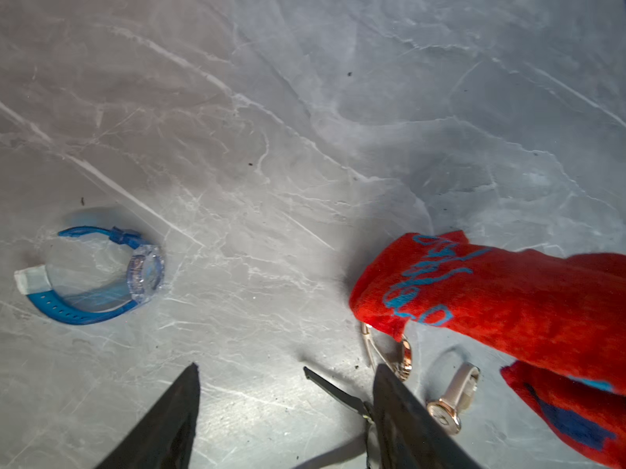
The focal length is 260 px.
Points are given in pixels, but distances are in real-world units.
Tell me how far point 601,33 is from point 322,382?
56.4 cm

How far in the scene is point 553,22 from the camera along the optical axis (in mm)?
371

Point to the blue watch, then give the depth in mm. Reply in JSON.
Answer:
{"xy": [146, 274], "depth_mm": 198}

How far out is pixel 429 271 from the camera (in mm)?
219

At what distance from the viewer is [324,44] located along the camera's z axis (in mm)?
277

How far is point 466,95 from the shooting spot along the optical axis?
12.82 inches

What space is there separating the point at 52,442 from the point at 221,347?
144 mm

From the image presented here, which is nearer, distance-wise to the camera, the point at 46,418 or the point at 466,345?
the point at 46,418

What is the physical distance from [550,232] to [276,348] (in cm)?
35.6

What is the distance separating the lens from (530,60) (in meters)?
0.357

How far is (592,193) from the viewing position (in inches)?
14.75

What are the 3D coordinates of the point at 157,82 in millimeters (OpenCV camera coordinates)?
(-143, -131, 227)

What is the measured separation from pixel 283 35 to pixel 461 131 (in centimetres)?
22.3

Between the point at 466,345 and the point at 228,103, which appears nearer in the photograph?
the point at 228,103

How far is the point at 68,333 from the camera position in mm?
200

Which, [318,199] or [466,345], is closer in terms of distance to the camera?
[318,199]

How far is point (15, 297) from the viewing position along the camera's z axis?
190 millimetres

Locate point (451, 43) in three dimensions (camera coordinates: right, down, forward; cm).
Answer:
(16.1, -21.1, 32.3)
